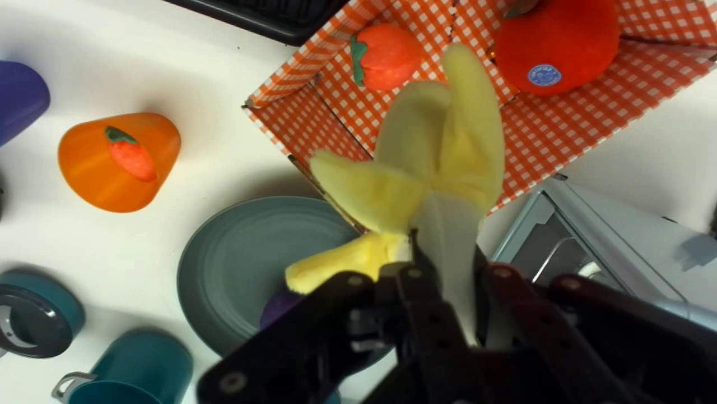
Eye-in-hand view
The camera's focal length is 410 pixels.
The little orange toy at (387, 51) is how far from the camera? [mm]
about 301 millimetres
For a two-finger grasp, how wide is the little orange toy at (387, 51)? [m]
about 0.053 metres
